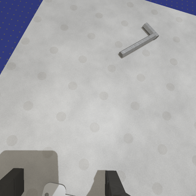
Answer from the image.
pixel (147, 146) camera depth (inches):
7
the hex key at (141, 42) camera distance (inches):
8
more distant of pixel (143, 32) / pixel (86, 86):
pixel (143, 32)
